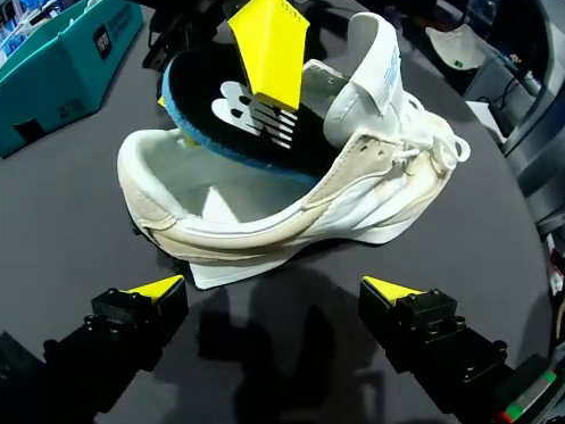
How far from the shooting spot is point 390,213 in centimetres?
15.9

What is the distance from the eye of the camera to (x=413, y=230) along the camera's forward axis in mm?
205

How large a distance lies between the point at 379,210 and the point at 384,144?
60 mm

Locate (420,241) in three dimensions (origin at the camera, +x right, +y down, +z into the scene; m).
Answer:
(0.130, 0.030, 0.201)

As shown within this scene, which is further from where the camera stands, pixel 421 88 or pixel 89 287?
pixel 421 88

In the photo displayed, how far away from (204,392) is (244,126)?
0.191m

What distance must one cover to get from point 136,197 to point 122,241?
0.135 m

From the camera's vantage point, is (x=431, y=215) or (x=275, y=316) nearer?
(x=275, y=316)

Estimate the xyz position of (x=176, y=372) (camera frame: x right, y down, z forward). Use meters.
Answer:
(-0.084, 0.130, 0.148)

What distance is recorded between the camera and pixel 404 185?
15.5 cm

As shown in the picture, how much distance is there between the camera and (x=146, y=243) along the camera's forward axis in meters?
0.188

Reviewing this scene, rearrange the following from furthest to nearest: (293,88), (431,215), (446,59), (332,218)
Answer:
(446,59)
(431,215)
(332,218)
(293,88)

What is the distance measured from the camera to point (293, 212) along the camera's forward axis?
113 millimetres

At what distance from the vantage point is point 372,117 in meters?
0.093

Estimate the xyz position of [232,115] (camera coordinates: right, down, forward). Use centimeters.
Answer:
(-2.1, -4.0, 9.2)

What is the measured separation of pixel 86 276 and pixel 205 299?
0.127m

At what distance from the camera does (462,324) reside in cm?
6.1

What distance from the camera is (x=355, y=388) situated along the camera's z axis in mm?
149

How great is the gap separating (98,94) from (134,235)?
24.2 cm

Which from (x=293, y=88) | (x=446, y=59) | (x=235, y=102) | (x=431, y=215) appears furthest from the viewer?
(x=446, y=59)

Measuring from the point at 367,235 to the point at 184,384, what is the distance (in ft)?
0.636

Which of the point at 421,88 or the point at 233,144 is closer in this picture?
the point at 233,144

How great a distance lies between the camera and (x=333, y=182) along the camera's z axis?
0.351ft
